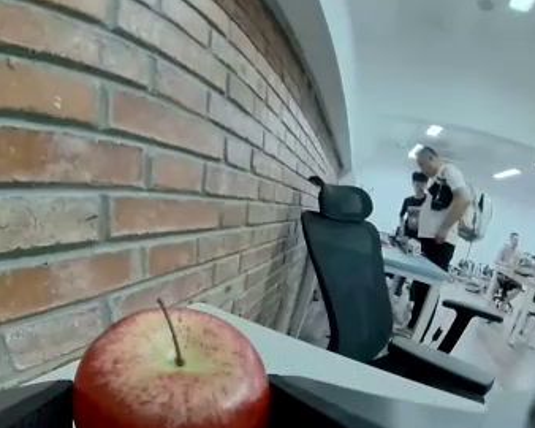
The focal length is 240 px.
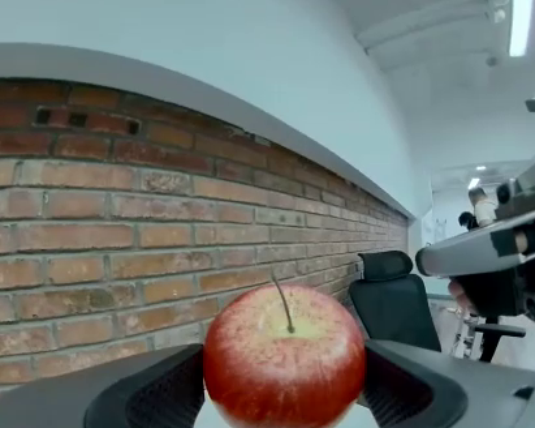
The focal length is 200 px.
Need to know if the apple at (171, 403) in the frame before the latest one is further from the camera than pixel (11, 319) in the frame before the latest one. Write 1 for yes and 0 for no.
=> 0
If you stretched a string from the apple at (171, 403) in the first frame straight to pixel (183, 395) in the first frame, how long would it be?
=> My estimate is 4 mm.
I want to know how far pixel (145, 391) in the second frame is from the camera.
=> Maybe 38 mm.
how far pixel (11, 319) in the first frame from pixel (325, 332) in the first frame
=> They're about 2374 mm apart.
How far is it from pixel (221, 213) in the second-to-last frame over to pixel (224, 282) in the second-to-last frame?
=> 150 mm or so.
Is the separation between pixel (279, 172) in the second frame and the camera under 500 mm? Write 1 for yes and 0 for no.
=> 0
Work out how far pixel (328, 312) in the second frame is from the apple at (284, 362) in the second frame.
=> It's about 28 mm.
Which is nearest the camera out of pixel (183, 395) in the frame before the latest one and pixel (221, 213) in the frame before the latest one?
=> Pixel (183, 395) in the frame before the latest one is the nearer one.
